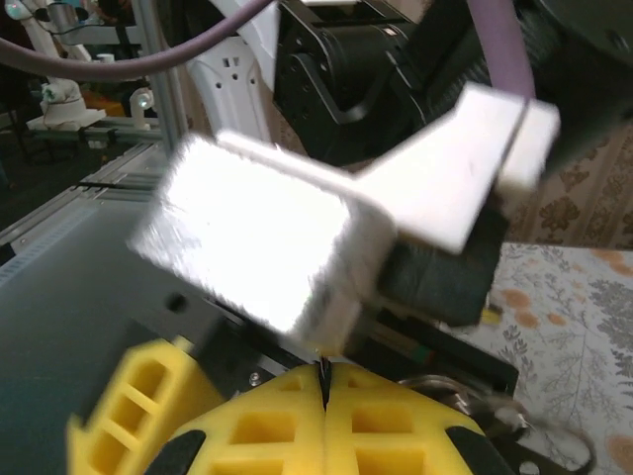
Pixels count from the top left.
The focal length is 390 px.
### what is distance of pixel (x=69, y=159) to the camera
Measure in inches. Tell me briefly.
The range from the camera to pixel (x=69, y=159) is 106 inches.

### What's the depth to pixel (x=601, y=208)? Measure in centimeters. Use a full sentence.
From where the picture was taken, pixel (x=601, y=208) is about 68 centimeters away.

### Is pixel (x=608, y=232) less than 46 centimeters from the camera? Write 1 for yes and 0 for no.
0

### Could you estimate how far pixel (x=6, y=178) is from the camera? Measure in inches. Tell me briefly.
The distance between the lens and pixel (x=6, y=178) is 94 inches.

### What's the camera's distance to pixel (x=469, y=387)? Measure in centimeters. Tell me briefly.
The range from the camera to pixel (x=469, y=387) is 11 centimeters.

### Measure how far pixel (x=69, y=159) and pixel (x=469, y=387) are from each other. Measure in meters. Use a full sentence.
The real-world distance between pixel (x=69, y=159) and pixel (x=469, y=387) is approximately 3.20 meters.

